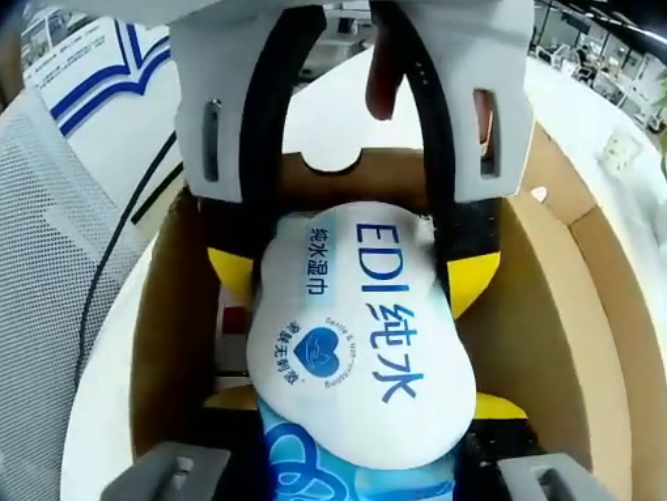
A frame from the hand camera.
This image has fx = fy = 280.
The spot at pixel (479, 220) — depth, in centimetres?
7.6 centimetres
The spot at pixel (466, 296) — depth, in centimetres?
9.6 centimetres
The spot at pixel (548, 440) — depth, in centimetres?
6.4 centimetres
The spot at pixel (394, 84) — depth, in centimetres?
8.6 centimetres
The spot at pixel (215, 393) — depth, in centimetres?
12.0 centimetres
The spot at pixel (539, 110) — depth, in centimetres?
38.1 centimetres
